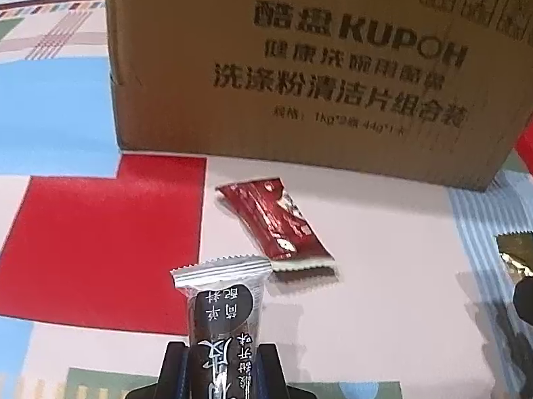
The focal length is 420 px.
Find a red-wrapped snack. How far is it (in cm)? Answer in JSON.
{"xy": [265, 207], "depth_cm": 18.5}
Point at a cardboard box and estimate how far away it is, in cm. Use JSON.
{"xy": [280, 20], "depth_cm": 15.8}
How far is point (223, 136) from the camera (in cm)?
21.4
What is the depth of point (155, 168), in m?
0.22
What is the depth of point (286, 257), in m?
0.17
